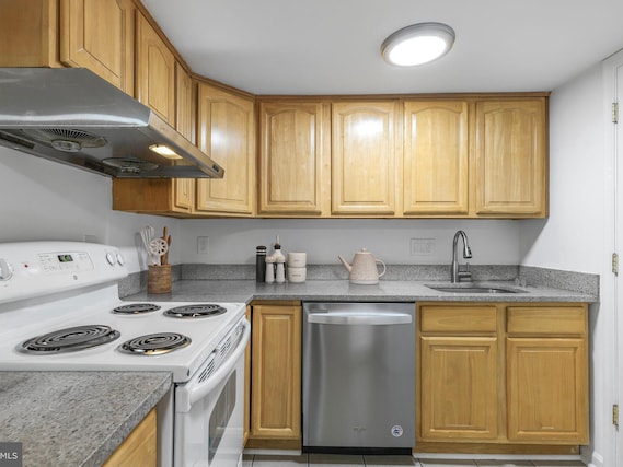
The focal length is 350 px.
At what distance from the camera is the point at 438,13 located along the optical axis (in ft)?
4.86

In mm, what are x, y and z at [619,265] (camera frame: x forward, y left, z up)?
(1831, -1537, -159)

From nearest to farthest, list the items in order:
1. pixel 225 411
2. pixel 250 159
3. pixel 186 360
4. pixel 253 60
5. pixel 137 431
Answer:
pixel 137 431, pixel 186 360, pixel 225 411, pixel 253 60, pixel 250 159

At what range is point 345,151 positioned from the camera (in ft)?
7.64

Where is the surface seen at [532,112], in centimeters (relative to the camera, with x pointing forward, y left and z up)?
(233, -142, 78)

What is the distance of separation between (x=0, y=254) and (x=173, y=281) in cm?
142

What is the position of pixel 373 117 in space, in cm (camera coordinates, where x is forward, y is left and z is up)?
(233, -41, 76)

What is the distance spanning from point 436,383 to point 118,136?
194 cm

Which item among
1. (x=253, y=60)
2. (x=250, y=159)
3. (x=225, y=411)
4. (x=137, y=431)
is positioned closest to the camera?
(x=137, y=431)

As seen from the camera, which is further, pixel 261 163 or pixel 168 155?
pixel 261 163

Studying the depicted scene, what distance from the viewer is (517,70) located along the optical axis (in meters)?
2.02

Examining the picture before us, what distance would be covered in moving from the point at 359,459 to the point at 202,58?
2.34 m

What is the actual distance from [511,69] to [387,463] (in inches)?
89.9

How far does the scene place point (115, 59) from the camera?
1.24m

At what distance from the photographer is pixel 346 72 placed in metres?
2.02

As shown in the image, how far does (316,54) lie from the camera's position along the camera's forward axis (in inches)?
71.0

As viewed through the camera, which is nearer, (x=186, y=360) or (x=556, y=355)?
(x=186, y=360)

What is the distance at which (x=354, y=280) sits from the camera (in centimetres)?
239

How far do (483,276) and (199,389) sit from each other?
2.29m

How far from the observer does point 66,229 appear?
1.41 metres

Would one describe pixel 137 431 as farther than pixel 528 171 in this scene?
No

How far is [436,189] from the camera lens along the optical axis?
232 centimetres

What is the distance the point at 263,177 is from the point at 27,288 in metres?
1.46
